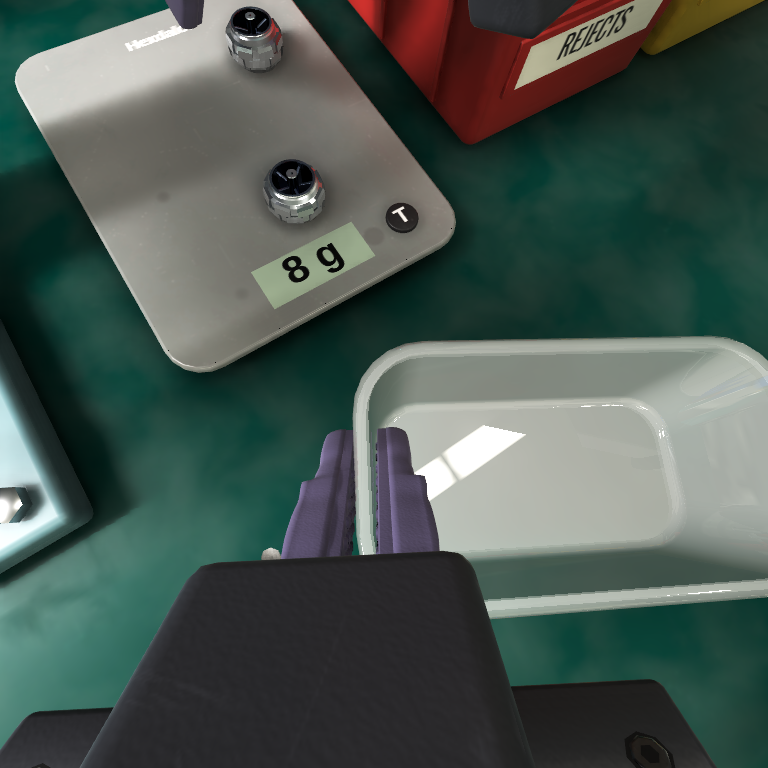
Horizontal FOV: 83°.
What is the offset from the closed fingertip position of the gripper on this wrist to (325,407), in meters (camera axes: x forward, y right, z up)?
(0.057, -0.024, 0.013)

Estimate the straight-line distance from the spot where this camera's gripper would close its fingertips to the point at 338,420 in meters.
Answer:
0.06

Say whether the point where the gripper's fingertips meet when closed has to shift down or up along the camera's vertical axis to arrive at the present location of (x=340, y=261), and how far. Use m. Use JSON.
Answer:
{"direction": "up", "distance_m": 0.089}

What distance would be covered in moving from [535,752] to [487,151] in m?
0.30

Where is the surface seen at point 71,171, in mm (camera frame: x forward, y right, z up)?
(229, -164, 112)

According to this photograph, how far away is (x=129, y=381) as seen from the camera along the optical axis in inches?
8.64

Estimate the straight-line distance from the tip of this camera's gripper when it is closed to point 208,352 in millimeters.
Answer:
97

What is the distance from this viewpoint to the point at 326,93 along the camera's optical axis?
25.7cm

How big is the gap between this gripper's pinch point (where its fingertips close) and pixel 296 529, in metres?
0.06

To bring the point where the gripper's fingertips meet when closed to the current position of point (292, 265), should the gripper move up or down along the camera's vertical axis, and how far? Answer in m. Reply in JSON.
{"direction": "up", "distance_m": 0.086}

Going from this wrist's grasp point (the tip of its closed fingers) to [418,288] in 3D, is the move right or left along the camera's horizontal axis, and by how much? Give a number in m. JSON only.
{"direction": "right", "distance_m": 0.026}

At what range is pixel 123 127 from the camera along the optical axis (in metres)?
0.24

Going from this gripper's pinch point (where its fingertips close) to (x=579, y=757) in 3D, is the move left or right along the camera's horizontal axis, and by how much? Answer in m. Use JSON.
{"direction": "right", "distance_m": 0.028}

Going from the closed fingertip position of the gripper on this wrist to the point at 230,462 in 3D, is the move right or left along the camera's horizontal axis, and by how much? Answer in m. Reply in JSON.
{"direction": "left", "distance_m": 0.069}

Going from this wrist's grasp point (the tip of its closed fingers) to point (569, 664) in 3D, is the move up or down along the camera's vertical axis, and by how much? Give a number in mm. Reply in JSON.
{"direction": "down", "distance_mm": 105}

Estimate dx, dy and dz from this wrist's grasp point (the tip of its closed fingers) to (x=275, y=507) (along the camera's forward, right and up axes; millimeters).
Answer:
(42, -46, -35)

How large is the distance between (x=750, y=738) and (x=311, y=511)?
0.796 ft

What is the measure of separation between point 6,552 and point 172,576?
64mm

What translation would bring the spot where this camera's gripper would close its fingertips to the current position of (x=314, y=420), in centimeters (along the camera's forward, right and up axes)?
(5.5, -2.9, 0.6)

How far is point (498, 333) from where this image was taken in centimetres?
24.3
